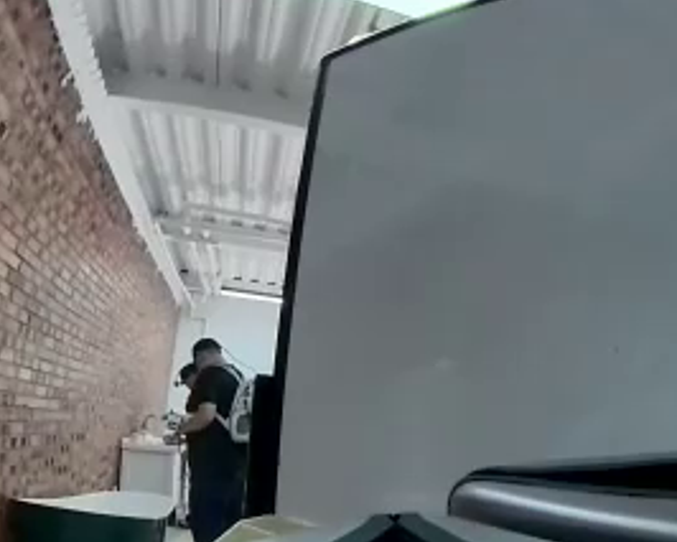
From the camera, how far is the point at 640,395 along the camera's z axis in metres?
0.25

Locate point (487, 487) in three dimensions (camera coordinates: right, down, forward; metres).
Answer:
(0.040, 0.058, 0.088)

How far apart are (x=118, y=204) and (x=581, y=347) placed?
9.545ft

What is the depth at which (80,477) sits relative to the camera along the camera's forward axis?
1.98m

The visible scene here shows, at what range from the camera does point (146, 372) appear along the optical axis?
11.424ft

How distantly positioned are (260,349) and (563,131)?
4.36 meters

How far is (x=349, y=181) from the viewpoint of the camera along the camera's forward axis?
532 millimetres

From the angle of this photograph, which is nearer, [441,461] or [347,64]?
[441,461]

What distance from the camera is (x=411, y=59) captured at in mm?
568

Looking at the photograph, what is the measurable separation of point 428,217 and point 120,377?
123.20 inches

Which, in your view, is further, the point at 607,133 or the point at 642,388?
the point at 607,133

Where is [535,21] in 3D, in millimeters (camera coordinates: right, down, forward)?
(265, -366, 470)

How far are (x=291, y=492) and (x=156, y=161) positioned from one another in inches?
127.69

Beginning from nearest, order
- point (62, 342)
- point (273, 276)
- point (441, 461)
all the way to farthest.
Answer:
point (441, 461) → point (62, 342) → point (273, 276)

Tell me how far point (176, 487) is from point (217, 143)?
273.4 centimetres

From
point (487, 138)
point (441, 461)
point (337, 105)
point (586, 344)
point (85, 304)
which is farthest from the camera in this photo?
point (85, 304)

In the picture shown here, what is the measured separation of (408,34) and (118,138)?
235.2 centimetres

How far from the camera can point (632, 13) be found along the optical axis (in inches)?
15.41

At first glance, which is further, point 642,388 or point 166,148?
point 166,148

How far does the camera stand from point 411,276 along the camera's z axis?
0.42 metres

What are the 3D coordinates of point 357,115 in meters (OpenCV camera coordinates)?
(0.026, -0.237, 0.579)

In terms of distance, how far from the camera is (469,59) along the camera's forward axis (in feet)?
1.65

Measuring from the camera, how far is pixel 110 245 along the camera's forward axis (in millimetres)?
2498
